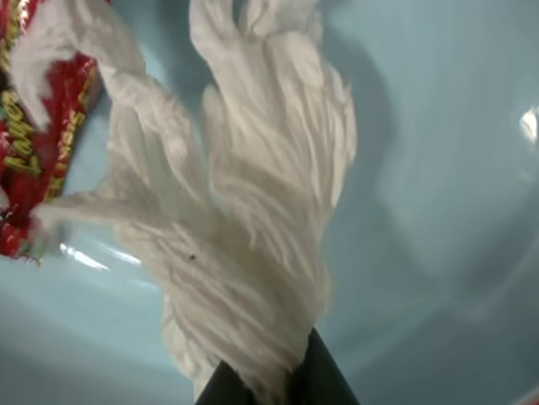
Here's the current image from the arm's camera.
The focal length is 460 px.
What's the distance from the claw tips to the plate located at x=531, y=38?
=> From the end effector fingertips to the plate it is 77 millimeters.
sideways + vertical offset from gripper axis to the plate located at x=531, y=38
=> The sideways and vertical offset from the gripper's axis to the plate located at x=531, y=38 is 47 millimeters to the right and 60 millimeters up.
